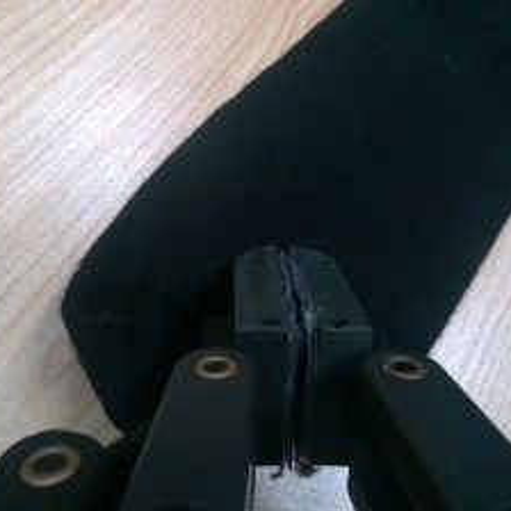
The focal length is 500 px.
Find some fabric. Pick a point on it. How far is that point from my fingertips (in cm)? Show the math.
Where the fingertips would meet: pixel (277, 307), depth ≈ 11.4 cm
Fabric: pixel (368, 160), depth ≈ 13.4 cm
Ahead = object depth − fingertip depth = 13.4 − 11.4 = 2.0 cm
Right of the fingertips ≈ 2.7 cm
Down from the fingertips ≈ -3.8 cm
Distance = √(ahead² + right² + down²) = √(2.0² + 2.7² + (-3.8)²) = 5.1 cm
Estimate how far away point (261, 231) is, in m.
0.108
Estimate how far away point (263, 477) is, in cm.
9.8
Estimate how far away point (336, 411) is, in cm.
7.6
